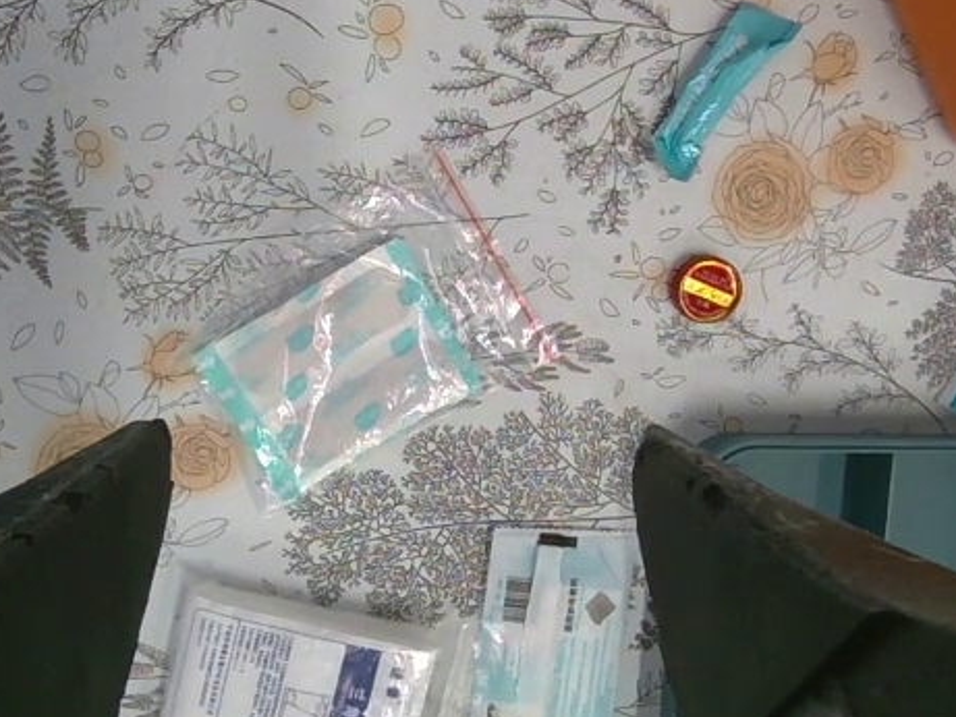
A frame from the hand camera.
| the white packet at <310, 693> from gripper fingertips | 22.2 centimeters |
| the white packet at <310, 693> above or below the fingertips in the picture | below |
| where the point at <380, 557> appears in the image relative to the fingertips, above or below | below |
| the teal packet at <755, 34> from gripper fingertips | 25.5 centimeters |
